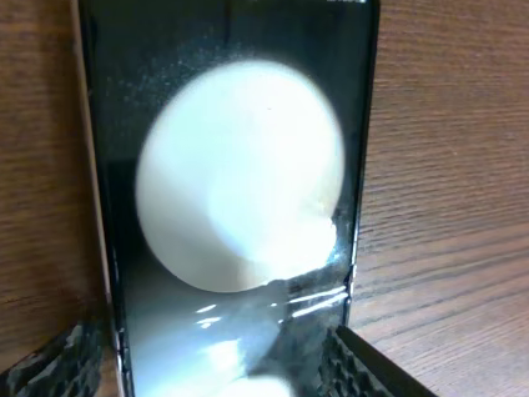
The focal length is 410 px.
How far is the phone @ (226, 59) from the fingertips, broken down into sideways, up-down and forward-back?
Right by 0.003m, up by 0.062m, forward by 0.015m

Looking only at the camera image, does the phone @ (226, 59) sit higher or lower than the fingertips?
Higher

